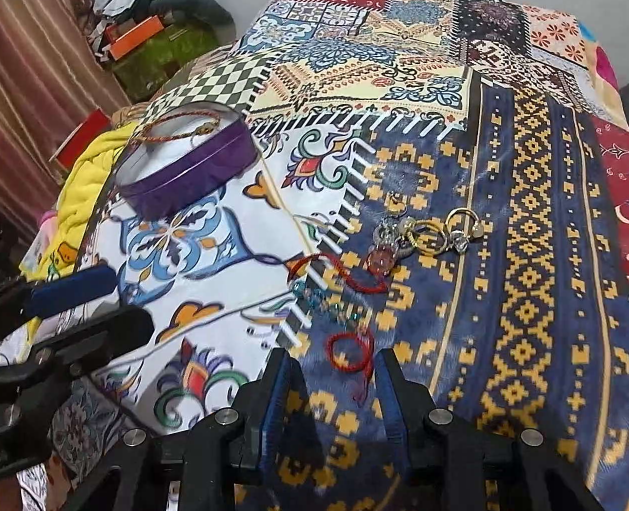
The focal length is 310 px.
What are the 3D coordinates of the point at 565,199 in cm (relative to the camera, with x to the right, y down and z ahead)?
(14.1, -3.6, 13.0)

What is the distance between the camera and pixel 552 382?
0.257 feet

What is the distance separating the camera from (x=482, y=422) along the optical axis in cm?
8.8

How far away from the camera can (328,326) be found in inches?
5.23

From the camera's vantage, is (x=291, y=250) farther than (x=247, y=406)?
Yes

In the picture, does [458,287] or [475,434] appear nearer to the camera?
[475,434]

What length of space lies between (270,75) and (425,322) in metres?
0.241

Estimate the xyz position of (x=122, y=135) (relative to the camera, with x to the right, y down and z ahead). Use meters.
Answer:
(-0.355, -0.229, 0.460)

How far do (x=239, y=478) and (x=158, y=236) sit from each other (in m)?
0.162

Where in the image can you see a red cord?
[345, 274]

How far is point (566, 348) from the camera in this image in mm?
82

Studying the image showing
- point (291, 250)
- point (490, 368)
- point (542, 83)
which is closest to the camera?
point (490, 368)

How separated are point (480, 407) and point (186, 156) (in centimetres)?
20.0

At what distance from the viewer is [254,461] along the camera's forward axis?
0.063m

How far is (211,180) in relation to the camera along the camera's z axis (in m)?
0.194

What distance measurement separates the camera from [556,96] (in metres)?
0.305

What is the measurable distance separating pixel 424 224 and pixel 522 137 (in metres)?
0.087

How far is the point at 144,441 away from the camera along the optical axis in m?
0.061

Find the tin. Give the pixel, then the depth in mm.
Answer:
(189, 173), 181 mm
